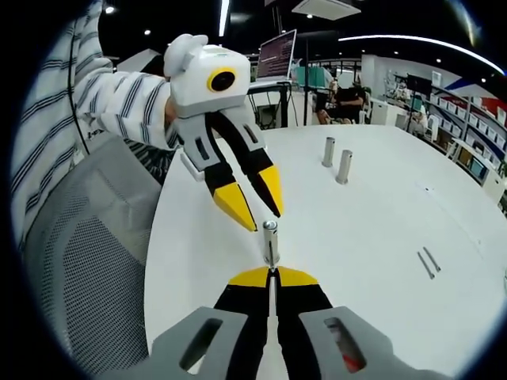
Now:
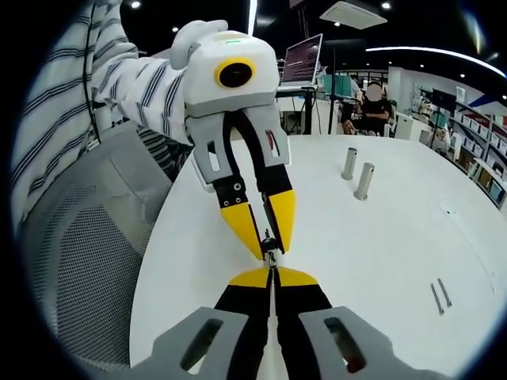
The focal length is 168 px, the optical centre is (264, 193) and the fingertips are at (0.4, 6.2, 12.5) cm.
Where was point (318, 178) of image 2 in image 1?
[300, 168]
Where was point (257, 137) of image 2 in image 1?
[237, 130]
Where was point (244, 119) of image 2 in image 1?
[223, 117]
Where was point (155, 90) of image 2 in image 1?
[133, 102]
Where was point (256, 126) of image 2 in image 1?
[234, 122]
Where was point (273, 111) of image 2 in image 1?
[247, 109]
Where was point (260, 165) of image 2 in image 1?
[243, 152]
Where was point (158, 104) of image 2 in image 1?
[137, 115]
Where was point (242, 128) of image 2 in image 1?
[219, 127]
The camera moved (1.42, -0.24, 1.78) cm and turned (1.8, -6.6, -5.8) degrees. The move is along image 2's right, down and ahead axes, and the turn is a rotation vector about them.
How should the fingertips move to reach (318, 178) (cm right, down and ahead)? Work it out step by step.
In image 1: (300, 168)
Lens distortion: small
With the camera's turn undone = (300, 168) rotated by (-1.8, 6.6, 5.8) degrees = (323, 178)
Shift in x = 323 − 318 = 5 px, too small to triangulate
Estimated depth ≈ 32.4 cm
Right of the camera ≈ 10.8 cm
Down from the camera ≈ -3.1 cm
From the fingertips = (right, down, depth) − fingertips = (10.8, -3.1, 32.4) − (0.4, 6.2, 12.5) = (10.4, -9.3, 19.9) cm
Between the fingers? no
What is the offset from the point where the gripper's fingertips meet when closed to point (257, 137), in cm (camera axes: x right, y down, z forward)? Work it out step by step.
In image 1: (237, 130)
Lens distortion: small
With the camera's turn undone = (237, 130) rotated by (-1.8, 6.6, 5.8) degrees = (263, 135)
Shift in x = 263 − 257 = 6 px, too small to triangulate
Estimated depth ≈ 13.1 cm
Right of the camera ≈ -0.6 cm
Down from the camera ≈ -4.6 cm
From the fingertips = (right, down, depth) − fingertips = (-0.6, -4.6, 13.1) − (0.4, 6.2, 12.5) = (-1.0, -10.8, 0.6) cm
Between the fingers? no
